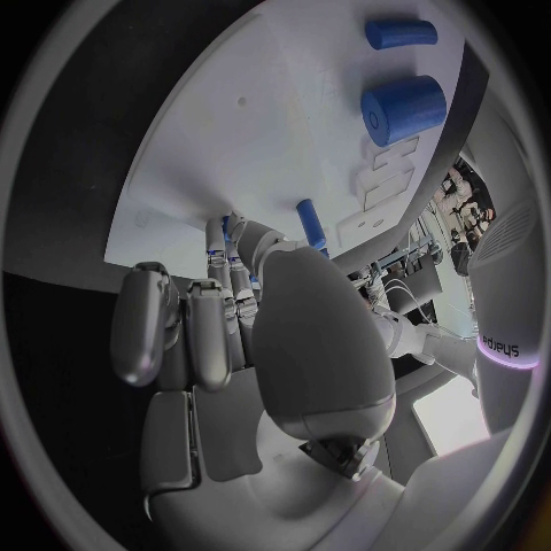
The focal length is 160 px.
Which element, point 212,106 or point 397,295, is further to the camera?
point 397,295

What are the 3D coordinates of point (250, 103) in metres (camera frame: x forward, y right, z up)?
(0.067, -0.011, 0.077)

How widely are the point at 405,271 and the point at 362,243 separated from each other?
1300 mm

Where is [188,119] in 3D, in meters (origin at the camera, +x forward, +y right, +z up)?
(0.061, -0.045, 0.067)

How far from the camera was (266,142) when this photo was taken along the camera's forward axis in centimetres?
9.1

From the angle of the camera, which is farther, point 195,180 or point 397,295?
point 397,295

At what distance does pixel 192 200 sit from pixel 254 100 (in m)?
0.074

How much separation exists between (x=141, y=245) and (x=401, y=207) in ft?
1.365

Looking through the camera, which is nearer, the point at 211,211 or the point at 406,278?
the point at 211,211

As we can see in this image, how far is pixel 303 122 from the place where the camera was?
0.083m

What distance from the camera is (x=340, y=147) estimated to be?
4.16 inches

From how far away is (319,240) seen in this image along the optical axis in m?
0.129

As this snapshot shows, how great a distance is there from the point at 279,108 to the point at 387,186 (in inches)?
5.61

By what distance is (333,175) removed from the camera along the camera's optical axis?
0.133 m

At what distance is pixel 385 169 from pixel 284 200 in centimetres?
10.9

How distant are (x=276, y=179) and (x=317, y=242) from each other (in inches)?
2.20

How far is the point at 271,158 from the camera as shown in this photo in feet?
0.339

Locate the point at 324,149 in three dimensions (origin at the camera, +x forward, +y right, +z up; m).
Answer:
(0.106, 0.043, 0.081)

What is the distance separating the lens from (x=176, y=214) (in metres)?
0.112

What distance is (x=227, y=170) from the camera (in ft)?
0.328

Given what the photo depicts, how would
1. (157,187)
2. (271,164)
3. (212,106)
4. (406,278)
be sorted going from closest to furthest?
(212,106), (157,187), (271,164), (406,278)

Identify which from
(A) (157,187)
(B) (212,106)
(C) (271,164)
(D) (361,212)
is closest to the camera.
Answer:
(B) (212,106)

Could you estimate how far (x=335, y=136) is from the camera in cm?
9.6
